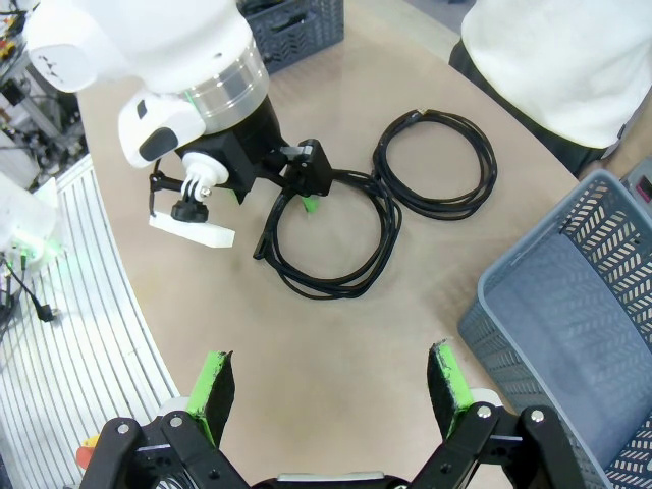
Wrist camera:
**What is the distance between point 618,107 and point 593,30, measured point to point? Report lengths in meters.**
It's about 0.134 m.

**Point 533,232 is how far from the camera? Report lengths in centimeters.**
28.2 cm from the camera.

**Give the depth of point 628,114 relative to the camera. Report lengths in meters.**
0.391 m or so.

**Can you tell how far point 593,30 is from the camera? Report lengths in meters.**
Estimated at 0.312 m.

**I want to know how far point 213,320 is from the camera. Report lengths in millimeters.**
I'd estimate 422 mm.

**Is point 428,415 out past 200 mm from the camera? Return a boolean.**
true

